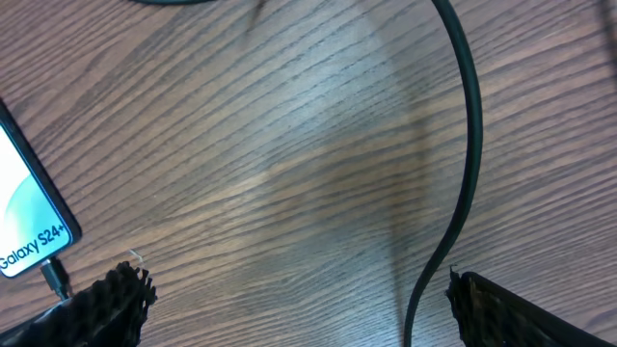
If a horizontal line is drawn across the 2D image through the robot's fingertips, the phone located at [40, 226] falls above it.
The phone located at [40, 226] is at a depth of 22.7 cm.
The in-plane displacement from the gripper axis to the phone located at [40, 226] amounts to 19.6 cm to the left and 6.0 cm down.
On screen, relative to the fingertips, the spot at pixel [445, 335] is lower.
